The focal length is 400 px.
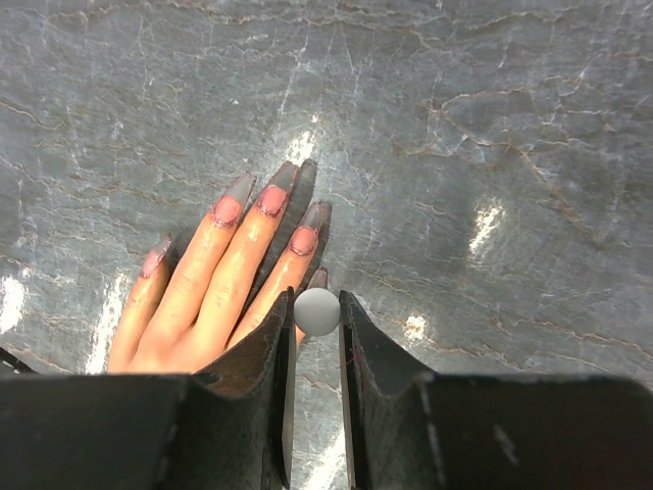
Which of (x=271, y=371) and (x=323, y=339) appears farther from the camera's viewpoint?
(x=323, y=339)

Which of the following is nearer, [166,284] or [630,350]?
[630,350]

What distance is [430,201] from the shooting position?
16.6 cm

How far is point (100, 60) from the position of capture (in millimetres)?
193

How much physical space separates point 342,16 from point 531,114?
0.270 feet

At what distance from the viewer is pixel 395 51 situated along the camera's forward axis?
156 mm

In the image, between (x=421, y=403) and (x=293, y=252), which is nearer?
(x=421, y=403)

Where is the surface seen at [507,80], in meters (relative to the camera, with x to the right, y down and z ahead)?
(0.068, -0.062, 0.147)

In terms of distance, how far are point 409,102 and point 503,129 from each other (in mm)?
37

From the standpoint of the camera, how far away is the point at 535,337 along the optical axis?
0.167m

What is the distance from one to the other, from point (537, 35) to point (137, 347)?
0.727 feet

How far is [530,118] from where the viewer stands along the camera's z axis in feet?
0.487

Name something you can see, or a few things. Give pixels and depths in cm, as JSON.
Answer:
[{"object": "pinkish nails", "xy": [272, 200], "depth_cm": 16.3}, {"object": "white rounded brush cap", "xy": [317, 311], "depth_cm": 14.0}]

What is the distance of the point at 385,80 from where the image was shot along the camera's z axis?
0.159m

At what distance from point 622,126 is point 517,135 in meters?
0.034

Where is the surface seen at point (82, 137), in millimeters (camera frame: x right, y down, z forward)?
(-127, -57, 206)

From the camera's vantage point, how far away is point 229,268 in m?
0.171

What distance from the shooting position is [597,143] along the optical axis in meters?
0.144
